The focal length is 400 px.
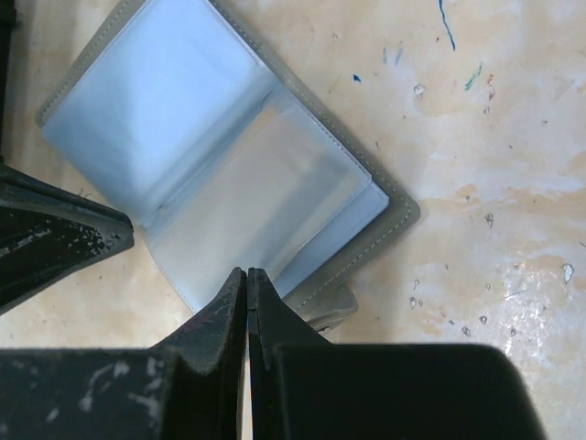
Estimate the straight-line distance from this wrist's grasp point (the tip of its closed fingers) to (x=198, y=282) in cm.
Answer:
3.7

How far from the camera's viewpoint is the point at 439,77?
0.160 metres

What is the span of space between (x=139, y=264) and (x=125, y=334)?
37mm

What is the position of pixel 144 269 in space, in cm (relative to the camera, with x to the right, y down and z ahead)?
(-7.6, 2.5, 19.5)

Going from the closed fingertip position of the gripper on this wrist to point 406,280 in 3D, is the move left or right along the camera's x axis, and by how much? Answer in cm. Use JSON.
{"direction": "right", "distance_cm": 6.1}

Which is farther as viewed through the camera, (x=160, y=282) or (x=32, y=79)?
(x=32, y=79)

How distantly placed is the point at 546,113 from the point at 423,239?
0.203 feet

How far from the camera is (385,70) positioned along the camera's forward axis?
6.54 inches

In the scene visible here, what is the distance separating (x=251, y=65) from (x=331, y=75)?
0.035 metres

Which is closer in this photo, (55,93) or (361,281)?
(361,281)

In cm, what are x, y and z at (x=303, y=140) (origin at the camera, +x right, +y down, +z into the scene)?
(0.4, -3.3, 16.5)

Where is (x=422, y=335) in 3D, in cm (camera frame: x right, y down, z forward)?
(5.0, 4.5, 15.6)

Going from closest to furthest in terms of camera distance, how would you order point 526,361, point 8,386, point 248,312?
point 8,386
point 248,312
point 526,361

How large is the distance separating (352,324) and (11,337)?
201mm

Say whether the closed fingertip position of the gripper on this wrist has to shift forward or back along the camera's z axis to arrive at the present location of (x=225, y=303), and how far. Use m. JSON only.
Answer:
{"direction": "back", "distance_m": 0.045}

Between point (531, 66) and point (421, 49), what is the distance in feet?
0.129

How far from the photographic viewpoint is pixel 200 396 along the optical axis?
45 mm

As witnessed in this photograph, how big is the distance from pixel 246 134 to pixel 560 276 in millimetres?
130

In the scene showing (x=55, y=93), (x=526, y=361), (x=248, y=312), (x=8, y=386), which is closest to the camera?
(x=8, y=386)

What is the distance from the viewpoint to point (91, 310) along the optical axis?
0.203m

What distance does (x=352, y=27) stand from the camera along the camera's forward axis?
171 millimetres

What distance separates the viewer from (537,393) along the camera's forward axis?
0.475 feet

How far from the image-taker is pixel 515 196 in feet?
0.493

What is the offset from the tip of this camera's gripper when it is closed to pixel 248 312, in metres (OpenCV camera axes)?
(0.005, 0.002, -0.046)

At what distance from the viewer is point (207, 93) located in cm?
17.2

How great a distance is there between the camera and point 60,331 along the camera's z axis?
209 millimetres

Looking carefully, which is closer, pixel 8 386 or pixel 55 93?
pixel 8 386
